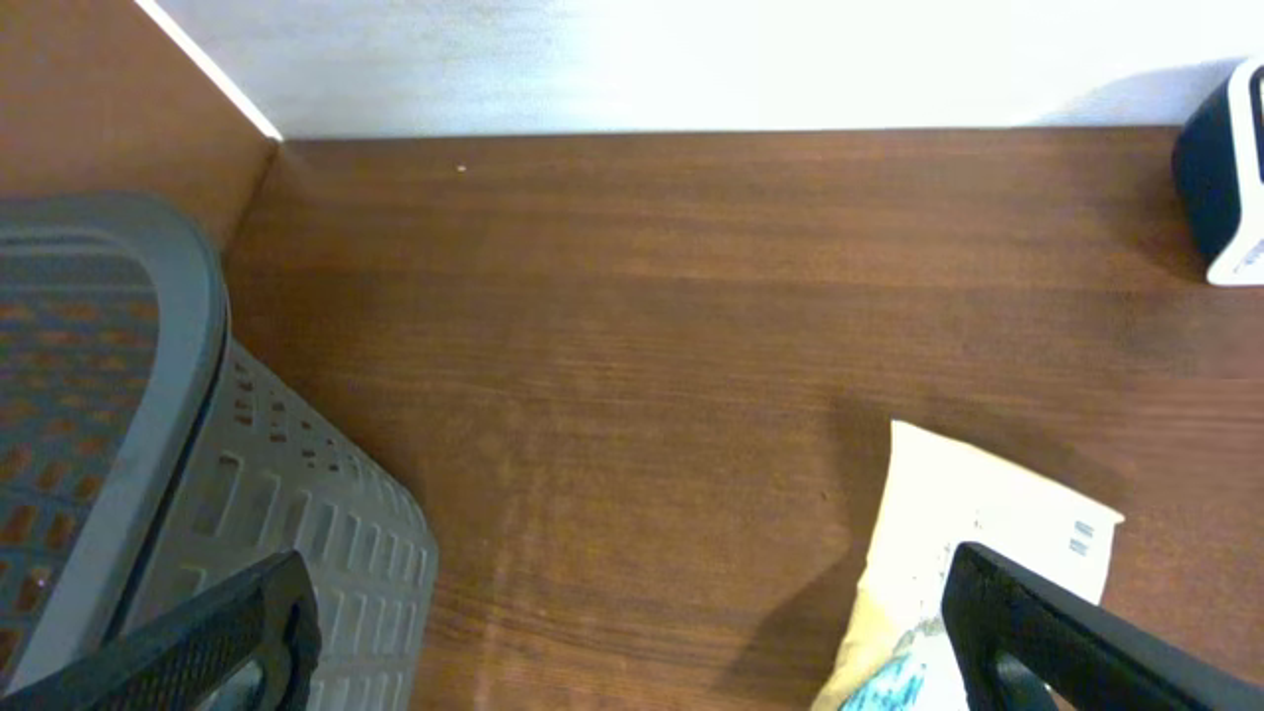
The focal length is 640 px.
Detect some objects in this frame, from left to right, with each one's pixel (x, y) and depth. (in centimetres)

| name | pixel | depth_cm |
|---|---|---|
| gray plastic basket | [149, 461] | 17.0 |
| white plastic packet | [941, 492] | 35.5 |

